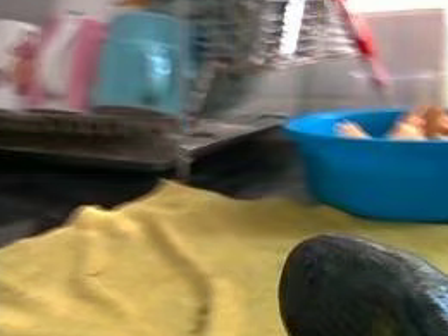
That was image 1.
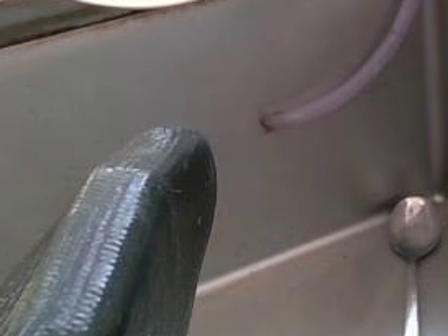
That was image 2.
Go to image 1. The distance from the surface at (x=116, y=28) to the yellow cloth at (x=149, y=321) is 32.6 centimeters.
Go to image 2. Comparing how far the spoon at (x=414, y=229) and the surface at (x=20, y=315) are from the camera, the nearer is the surface at (x=20, y=315).
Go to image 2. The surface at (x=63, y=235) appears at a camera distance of 7.0 centimeters.
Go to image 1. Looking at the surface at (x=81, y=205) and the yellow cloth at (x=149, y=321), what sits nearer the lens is the yellow cloth at (x=149, y=321).
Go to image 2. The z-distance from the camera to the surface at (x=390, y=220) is 50.5 centimeters.
